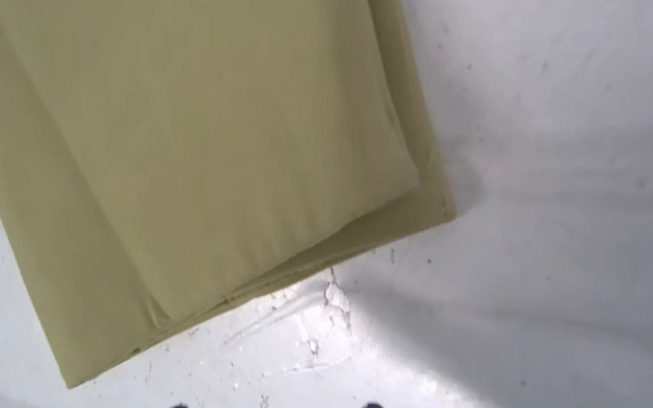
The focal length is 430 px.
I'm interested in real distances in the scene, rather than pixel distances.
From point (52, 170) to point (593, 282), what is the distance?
193mm

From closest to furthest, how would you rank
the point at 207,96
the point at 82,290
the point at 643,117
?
the point at 643,117 → the point at 207,96 → the point at 82,290

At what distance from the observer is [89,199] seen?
16.0 centimetres

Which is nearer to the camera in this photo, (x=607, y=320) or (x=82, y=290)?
(x=607, y=320)

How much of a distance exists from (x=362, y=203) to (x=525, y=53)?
54 millimetres

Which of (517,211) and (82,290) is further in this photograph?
(82,290)

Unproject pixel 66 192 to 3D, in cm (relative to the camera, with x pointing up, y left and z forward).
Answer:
(0.5, 11.0, 16.7)

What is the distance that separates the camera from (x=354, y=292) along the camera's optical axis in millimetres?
135

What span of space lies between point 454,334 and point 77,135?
0.15 meters

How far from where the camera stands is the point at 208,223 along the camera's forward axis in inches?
5.57

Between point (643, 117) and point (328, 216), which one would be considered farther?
point (328, 216)

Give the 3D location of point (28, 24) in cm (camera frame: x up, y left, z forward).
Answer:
(6.7, 11.9, 15.3)

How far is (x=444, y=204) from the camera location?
0.397 ft

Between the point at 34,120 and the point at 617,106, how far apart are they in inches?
7.97

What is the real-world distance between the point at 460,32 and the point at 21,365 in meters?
0.24

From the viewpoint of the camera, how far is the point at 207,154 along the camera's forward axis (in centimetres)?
13.4

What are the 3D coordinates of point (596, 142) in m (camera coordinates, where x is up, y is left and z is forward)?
(0.014, -0.063, 0.109)

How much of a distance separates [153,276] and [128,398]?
6.0 cm

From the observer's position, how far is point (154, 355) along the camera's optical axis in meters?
0.17

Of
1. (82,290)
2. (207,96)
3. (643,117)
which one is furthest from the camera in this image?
(82,290)

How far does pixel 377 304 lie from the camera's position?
0.437ft

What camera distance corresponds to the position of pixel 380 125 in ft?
0.39

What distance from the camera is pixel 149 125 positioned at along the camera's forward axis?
138 mm
